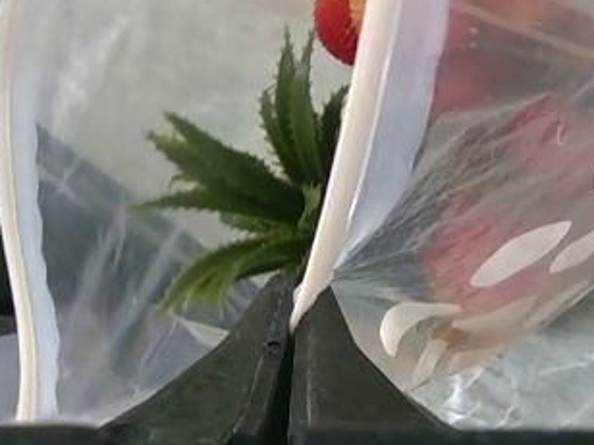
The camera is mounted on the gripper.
straight-line distance the surface at (311,272) to the surface at (0,378) - 75.1 cm
deeper object, the surface at (311,272) vs the surface at (517,422) - the surface at (517,422)
camera distance difference the surface at (0,378) vs the surface at (342,384) - 70.3 cm
distance between the surface at (342,384) and the surface at (263,395) - 1.0 cm
the surface at (242,393) camera depth - 8.9 cm
depth to the surface at (170,430) - 7.7 cm
range to the surface at (263,395) - 8.9 cm
